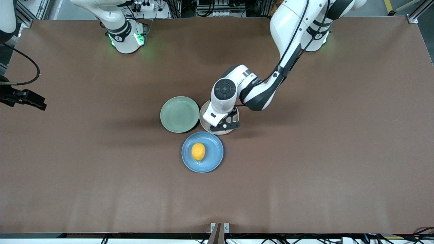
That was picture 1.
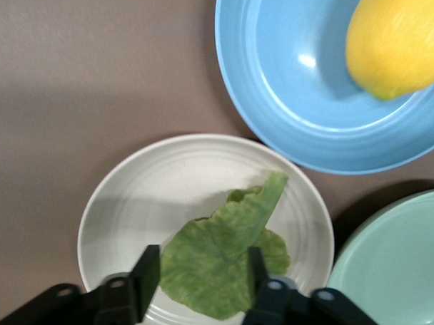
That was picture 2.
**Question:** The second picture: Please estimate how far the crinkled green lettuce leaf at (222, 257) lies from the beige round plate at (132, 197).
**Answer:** Close to 87 mm.

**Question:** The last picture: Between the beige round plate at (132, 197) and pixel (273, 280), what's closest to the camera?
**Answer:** Pixel (273, 280), I think.

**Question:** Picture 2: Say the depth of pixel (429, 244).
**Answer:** 239 mm from the camera.

